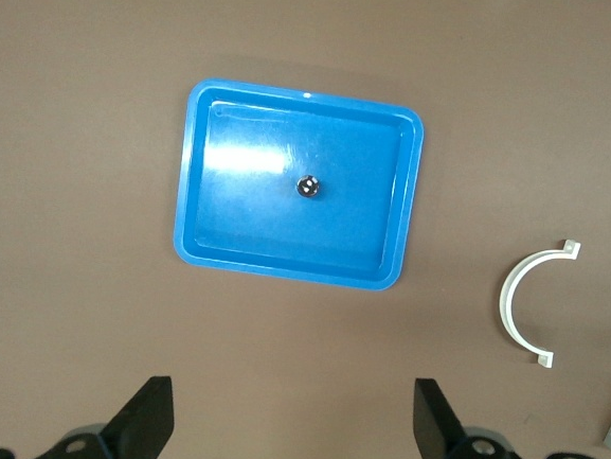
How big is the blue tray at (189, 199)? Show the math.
Real size ≈ 33.7 cm
Edges: (181, 168), (413, 201)
Size in pixels = √((413 - 181)² + (201 - 168)²) = 234 px
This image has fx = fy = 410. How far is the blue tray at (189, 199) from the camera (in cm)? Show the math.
Distance from the camera = focal length · real size / size in pixels = 410 · 33.7 / 234 = 59.0 cm
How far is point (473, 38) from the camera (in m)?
0.59
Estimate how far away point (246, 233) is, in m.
0.62
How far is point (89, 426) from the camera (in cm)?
65.4
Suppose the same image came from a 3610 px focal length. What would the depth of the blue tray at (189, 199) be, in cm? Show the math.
Distance from the camera = focal length · real size / size in pixels = 3610 · 33.7 / 234 = 519.9 cm
